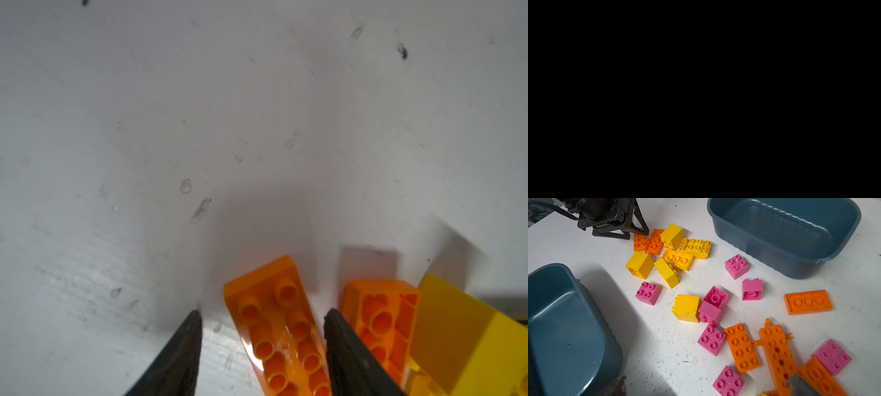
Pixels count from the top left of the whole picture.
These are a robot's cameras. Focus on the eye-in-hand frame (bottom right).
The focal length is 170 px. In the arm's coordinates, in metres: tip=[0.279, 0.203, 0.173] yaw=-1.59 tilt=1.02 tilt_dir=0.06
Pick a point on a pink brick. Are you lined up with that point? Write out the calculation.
Pink brick: at (728, 384)
Going straight down, the gripper lands at: (722, 392)
Error right in the picture ≈ 0.008 m
Error up in the picture ≈ 0.008 m
Picture right, in the arm's axes = (cos(yaw), sin(yaw)) = (cos(-1.59), sin(-1.59)) = (-0.019, -1.000)
Picture up, in the arm's axes = (-sin(yaw), cos(yaw)) = (1.000, -0.019)
Move = error right × picture right + error up × picture up = 0.008 × (-0.019, -1.000) + 0.008 × (1.000, -0.019) = (0.008, -0.008) m
Goal = tip + move = (0.279, 0.203) + (0.008, -0.008) = (0.287, 0.195) m
Distance to move = √(0.008² + (-0.008)²) = 0.011 m
Lined up (within 0.02 m)? 0.011 < 0.02, so yes
